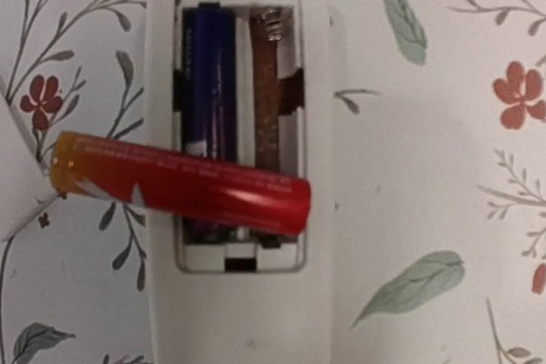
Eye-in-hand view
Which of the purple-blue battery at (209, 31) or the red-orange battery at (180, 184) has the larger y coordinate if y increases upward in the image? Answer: The purple-blue battery.
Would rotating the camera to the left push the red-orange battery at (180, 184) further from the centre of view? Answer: No.
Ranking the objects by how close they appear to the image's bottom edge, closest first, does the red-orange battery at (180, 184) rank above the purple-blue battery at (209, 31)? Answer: Yes.
